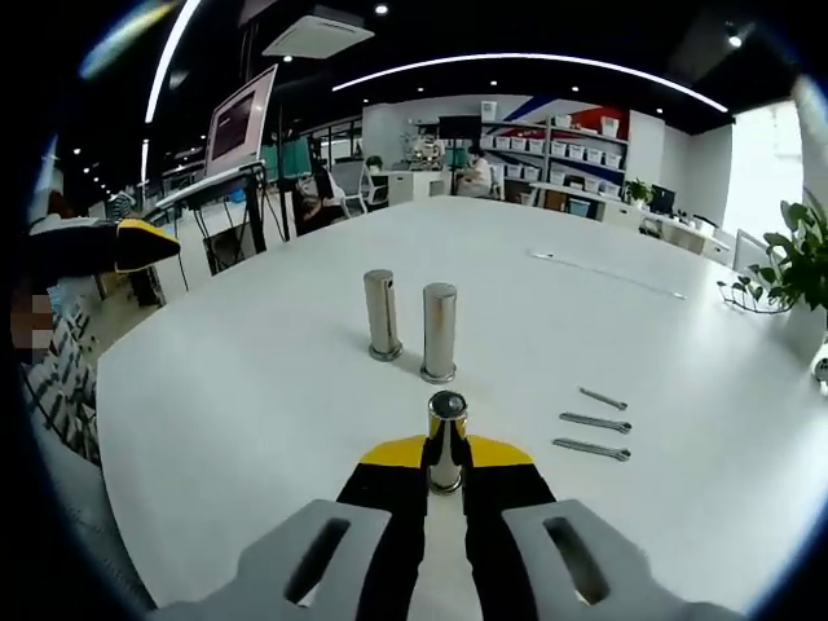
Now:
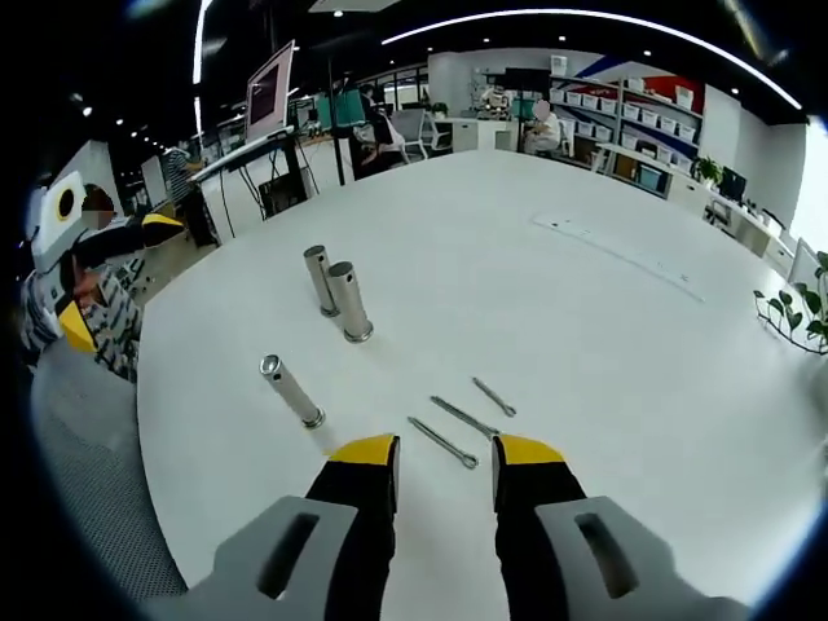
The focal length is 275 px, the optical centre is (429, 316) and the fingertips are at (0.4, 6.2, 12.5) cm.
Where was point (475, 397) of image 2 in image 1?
[590, 403]
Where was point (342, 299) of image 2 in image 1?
[437, 327]
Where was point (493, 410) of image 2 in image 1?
[609, 409]
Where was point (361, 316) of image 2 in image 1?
[450, 348]
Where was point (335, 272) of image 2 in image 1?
[436, 293]
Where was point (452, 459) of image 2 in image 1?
[607, 460]
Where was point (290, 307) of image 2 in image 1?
[329, 352]
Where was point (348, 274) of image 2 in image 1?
[453, 294]
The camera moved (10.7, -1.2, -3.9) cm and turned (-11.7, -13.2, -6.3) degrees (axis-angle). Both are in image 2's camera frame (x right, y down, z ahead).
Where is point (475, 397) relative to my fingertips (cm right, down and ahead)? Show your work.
In image 1: (590, 403)
Lens distortion: too large to triangulate
Depth by eye ≈ 17.7 cm
Right of the camera ≈ 3.1 cm
Down from the camera ≈ 5.4 cm
Offset = (right, down, depth) − fingertips = (3.1, 5.4, 17.7) − (0.4, 6.2, 12.5) = (2.7, -0.8, 5.2) cm
If I closed now, would that point be between the fingertips? no
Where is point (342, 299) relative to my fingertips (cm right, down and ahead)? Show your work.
In image 1: (437, 327)
Lens distortion: small
Corrected for the turn = (437, 327) rotated by (11.7, 13.2, 6.3) degrees = (504, 274)
Parallax in x = 504 − 342 = 162 px
Pixels from centre = 504 − 429 = 75 px
Depth = (focal length × move right − pixels from centre × move ahead) / parallax = (275 × 10.7 − 75 × (-3.9)) / 162 = (2942.5 − (-292.5)) / 162 = 3235 / 162 = 20.0 cm
Right of the camera ≈ -6.6 cm
Down from the camera ≈ -1.3 cm
Offset = (right, down, depth) − fingertips = (-6.6, -1.3, 20.0) − (0.4, 6.2, 12.5) = (-7.0, -7.5, 7.5) cm
If I closed now, would that point be between the fingertips? no
